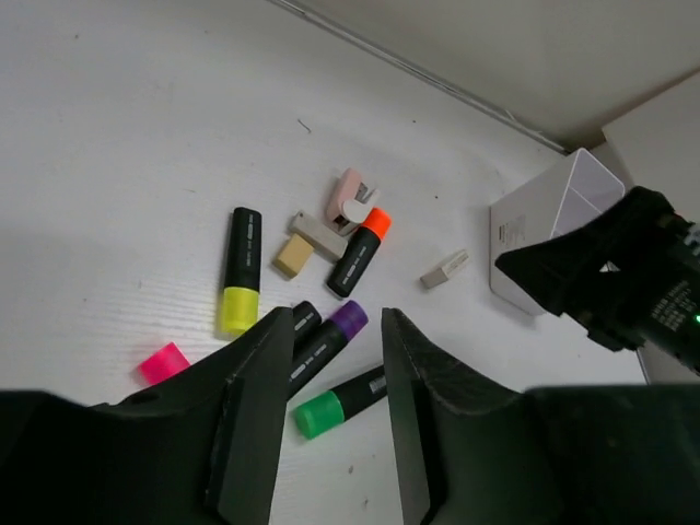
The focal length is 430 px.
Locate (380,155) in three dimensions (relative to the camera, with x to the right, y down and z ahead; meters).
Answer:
(0.031, -0.129, 0.491)

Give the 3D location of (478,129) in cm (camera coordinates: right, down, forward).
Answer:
(19.1, -21.2, 65.0)

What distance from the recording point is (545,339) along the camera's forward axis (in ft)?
1.797

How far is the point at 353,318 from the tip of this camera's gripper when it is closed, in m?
0.218

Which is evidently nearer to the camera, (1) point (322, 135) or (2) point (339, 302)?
(2) point (339, 302)

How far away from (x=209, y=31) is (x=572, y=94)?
0.618 m

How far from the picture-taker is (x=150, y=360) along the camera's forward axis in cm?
26.5

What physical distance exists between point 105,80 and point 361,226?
0.800 feet

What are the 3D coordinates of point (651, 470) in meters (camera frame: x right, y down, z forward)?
(0.021, 0.014, 0.030)

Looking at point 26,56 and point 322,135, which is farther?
point 322,135

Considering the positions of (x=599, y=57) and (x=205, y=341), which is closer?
(x=205, y=341)

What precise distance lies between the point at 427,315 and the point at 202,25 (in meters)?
0.361

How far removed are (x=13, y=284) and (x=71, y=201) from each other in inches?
2.59

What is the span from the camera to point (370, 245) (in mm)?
407

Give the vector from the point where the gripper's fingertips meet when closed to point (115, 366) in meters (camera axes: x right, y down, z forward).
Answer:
(-0.142, 0.045, 0.115)

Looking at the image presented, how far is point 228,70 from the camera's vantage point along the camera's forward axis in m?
0.408

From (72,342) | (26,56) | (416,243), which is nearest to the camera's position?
(72,342)

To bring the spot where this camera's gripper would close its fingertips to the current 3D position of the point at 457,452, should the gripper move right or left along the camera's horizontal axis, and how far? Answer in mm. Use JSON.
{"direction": "right", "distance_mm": 18}

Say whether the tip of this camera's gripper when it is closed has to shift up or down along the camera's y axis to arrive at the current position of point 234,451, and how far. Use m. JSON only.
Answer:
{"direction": "down", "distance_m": 0.017}

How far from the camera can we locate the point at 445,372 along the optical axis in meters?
0.086

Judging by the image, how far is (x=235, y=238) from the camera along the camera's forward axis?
333 mm

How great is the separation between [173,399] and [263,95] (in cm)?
40.5

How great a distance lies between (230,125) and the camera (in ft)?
1.264

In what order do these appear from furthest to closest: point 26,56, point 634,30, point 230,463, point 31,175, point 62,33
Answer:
point 634,30, point 62,33, point 26,56, point 31,175, point 230,463

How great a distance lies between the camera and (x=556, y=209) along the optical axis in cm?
47.6

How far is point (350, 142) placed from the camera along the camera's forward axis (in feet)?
1.542

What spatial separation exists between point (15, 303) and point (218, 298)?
4.74 inches
